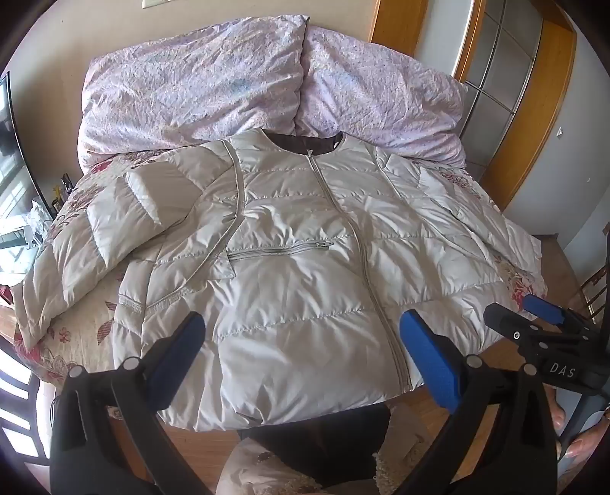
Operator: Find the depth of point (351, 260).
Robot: Approximately 279 millimetres
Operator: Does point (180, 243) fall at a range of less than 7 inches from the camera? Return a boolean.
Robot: False
